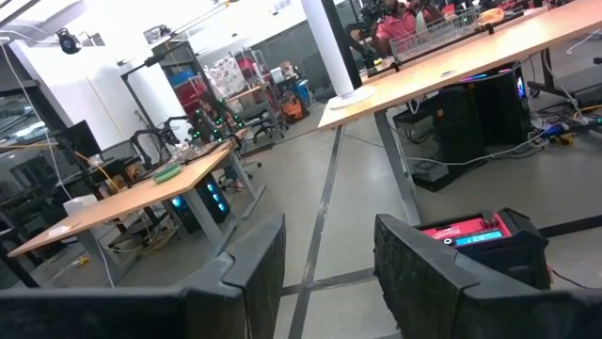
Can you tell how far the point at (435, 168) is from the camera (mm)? 2004 mm
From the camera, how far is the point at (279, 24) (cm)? 494.9 cm
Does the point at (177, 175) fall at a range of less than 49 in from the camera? no
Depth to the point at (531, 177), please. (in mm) 1742 mm
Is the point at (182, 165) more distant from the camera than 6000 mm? no
